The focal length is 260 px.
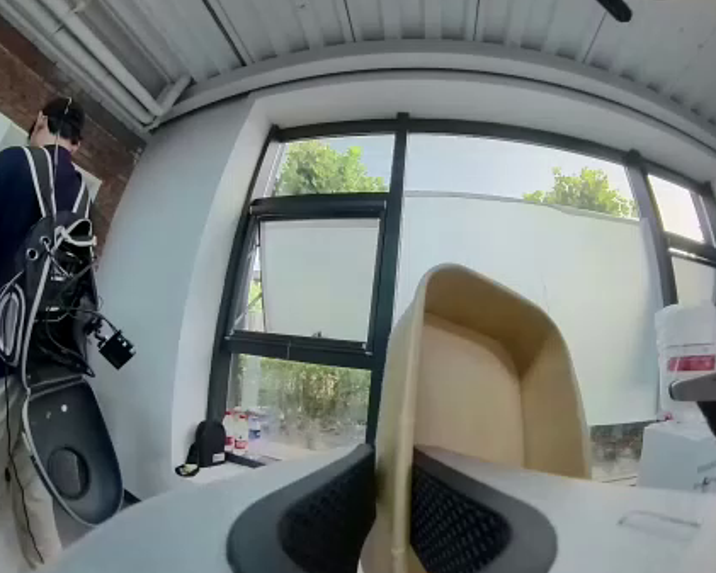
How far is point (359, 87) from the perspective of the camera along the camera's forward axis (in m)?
1.41

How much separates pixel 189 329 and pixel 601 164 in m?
2.79

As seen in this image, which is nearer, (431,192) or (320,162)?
(431,192)

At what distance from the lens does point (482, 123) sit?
1511 millimetres

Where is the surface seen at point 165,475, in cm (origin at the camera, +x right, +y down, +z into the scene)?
(-99.4, 89.9, 92.6)

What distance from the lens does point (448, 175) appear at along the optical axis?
1490mm

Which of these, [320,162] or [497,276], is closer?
[497,276]

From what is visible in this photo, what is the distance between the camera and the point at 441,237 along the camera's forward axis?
1378mm

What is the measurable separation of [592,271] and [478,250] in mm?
700

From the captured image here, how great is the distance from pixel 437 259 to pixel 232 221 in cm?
121.5

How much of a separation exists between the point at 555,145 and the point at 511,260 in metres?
1.00

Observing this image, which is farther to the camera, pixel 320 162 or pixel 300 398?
pixel 320 162

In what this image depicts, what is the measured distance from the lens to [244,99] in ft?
5.20

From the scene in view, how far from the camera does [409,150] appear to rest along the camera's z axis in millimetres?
1604

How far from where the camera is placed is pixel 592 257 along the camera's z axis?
1152 millimetres

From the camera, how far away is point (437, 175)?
1.50 meters

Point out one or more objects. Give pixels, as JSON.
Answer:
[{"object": "container", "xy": [487, 386]}]

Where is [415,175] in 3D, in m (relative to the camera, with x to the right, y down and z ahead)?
(0.347, -0.695, 1.533)
